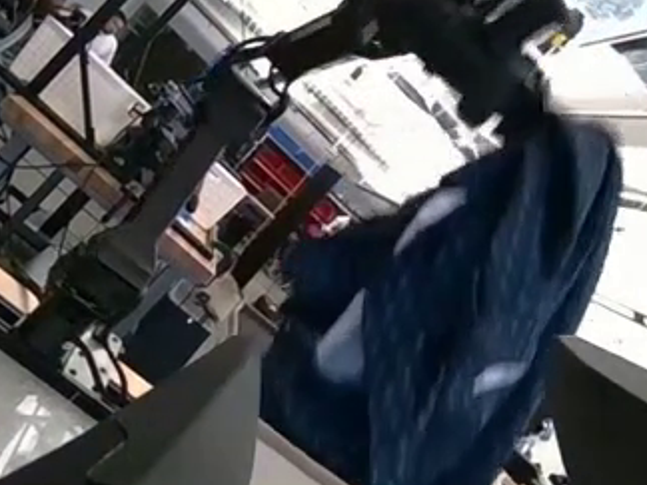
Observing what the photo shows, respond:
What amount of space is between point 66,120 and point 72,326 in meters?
2.260

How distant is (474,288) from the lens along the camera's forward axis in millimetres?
483

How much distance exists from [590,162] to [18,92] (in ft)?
8.613

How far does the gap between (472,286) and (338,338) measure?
0.355 ft

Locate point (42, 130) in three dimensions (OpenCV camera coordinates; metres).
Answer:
(-1.067, -0.425, 2.493)

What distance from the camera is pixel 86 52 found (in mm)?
2795

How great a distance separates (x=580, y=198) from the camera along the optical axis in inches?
19.52

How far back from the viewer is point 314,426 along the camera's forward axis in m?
0.478

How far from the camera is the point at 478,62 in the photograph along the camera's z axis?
0.510 meters

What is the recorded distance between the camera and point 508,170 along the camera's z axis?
506 mm

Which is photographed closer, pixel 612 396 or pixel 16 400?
pixel 612 396

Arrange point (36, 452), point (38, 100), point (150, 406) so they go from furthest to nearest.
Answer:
point (38, 100), point (36, 452), point (150, 406)

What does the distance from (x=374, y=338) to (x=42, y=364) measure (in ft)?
1.457

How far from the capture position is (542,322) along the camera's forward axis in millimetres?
497

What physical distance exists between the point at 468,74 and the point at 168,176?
1.202ft

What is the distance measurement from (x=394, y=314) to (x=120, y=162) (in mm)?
2411

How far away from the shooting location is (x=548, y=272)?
495 millimetres

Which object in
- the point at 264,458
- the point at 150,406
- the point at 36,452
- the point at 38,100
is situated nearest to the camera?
the point at 150,406

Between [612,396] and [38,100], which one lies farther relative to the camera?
[38,100]

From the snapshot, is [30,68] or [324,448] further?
[30,68]

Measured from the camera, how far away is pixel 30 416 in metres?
0.652

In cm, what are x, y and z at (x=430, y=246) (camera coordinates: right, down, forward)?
(8.2, 0.3, 49.0)

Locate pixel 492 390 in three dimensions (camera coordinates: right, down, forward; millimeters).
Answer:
(129, 113, 486)
